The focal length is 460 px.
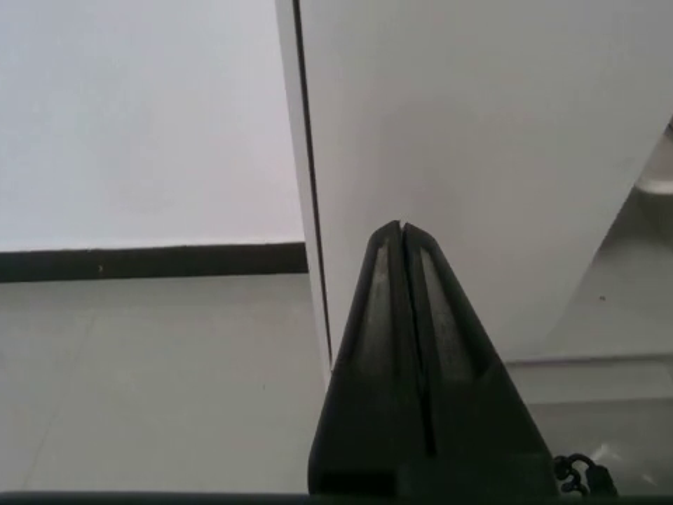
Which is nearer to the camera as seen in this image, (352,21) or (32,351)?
(352,21)

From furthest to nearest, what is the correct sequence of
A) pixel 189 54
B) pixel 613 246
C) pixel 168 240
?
pixel 168 240 → pixel 613 246 → pixel 189 54

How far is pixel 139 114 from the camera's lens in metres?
0.674

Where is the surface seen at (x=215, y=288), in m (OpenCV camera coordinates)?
(-0.232, 0.069, 0.898)

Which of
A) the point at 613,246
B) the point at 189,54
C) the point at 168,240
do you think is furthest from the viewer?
the point at 168,240

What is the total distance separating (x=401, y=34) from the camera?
0.914ft

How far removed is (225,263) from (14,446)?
0.424 m

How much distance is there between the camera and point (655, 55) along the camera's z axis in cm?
29.0

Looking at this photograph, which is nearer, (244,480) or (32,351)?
(244,480)

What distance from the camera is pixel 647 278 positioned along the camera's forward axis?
26.61 inches

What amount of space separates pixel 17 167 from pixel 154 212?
20.6 centimetres

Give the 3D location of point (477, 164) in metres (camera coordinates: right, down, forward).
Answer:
(0.110, -0.068, 0.352)

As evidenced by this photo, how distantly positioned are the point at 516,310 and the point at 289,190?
41.7 cm

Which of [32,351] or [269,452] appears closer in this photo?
[269,452]

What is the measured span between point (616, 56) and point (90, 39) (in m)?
0.600

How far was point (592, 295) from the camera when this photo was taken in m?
0.659

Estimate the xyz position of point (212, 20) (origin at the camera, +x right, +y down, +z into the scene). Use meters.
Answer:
(-0.153, -0.287, 0.580)

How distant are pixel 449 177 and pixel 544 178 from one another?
80 mm

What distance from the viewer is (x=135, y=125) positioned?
0.687m

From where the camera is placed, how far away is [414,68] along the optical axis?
0.967 feet

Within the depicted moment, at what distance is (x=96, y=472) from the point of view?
0.688 m

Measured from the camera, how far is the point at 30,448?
0.716 meters

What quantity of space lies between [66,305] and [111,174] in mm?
300
